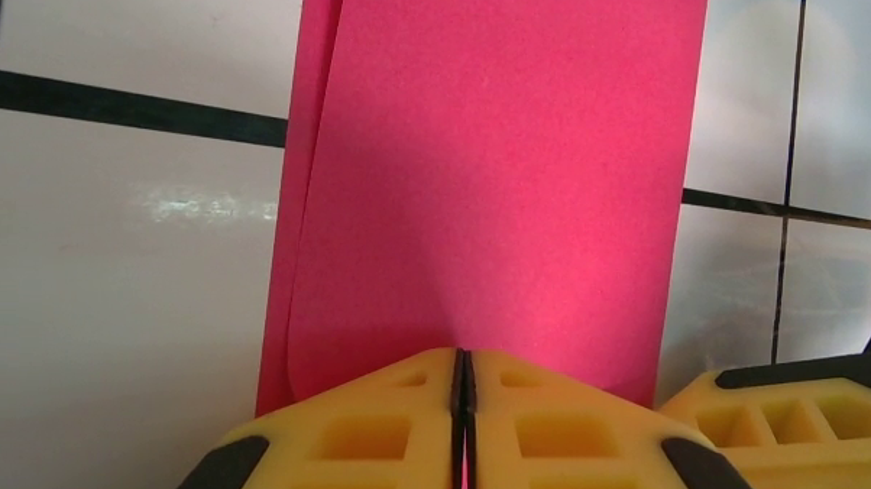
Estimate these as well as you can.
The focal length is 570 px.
After a 0.98 cm push forward along its pointing axis, is the end effector still shy of the paper at pixel [488, 149]? Yes.
If we only count the gripper's forward direction, how far is the sheet at pixel [488, 106] from the fingertips (cm)? Leave out the unit. 2.6
to point at the paper at pixel [488, 149] how must the gripper move in left right and up down
[cm] Leave out the unit. Positive means left and down. (-0.4, -3.0)
how far sideways is the sheet at pixel [488, 106] from the tool tip
[cm] Leave out the unit. Positive means left. -0.4
